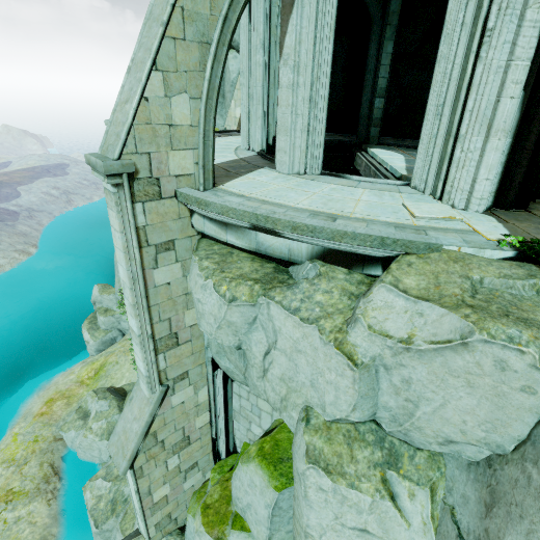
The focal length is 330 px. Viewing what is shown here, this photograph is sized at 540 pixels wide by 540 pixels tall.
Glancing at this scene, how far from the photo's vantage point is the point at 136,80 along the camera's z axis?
520cm

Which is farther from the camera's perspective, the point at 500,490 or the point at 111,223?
the point at 111,223

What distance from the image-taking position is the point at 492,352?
2.80 m

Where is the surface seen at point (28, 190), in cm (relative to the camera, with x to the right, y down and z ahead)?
(-3378, -1136, 4901)

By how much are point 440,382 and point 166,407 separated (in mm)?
6550

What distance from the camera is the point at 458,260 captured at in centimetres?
400

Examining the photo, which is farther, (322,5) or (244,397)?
(244,397)

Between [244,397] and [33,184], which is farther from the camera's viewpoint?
[33,184]

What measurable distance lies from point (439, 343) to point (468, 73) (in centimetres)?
497

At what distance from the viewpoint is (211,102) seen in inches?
227

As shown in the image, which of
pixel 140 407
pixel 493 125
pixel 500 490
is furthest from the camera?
pixel 140 407

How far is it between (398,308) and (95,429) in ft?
59.2

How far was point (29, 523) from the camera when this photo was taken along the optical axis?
48.9ft

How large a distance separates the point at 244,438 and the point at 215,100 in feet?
27.7

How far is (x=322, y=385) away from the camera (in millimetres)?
4139

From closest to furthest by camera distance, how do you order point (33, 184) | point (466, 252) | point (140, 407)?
point (466, 252) → point (140, 407) → point (33, 184)

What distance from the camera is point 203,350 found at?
805 cm

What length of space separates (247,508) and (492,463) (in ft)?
17.5

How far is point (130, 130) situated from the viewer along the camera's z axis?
5.18 m

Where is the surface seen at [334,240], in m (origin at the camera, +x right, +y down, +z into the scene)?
(0.92, -0.42, 4.59)

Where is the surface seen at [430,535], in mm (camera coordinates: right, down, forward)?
(1714, 2803, 3553)

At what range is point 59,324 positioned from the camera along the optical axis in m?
31.2

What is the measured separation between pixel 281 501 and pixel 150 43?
319 inches
